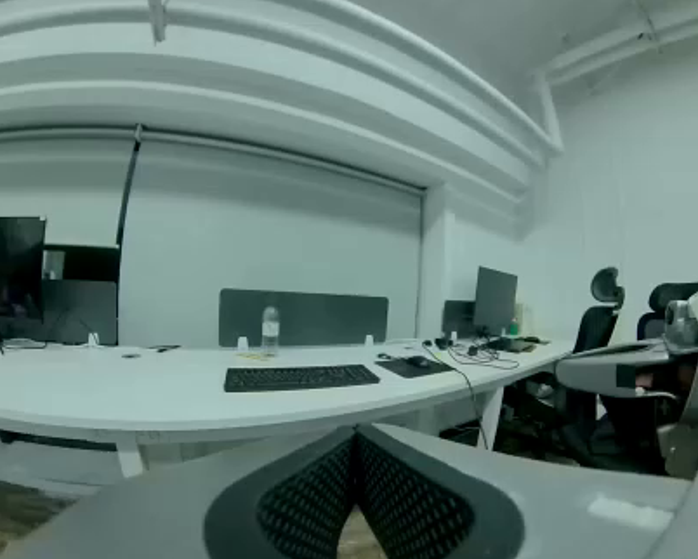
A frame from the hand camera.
Tell me: pixel 209,125 or pixel 549,150, which is nearer the camera? -> pixel 209,125
If you measured from the camera, would pixel 438,224 or pixel 374,144 be closer? -> pixel 374,144
Which object has the greater depth, pixel 530,386 or pixel 591,230? -> pixel 591,230
How far is pixel 438,224 from pixel 549,150? -> 0.95 m
What's the depth of pixel 408,238 in this frame? -> 1.75 m
Can you estimate how far pixel 530,386 is from pixel 374,144? -> 1.73 m
Compute the norm of the vector from pixel 209,125 to pixel 408,238. -> 1.36 m
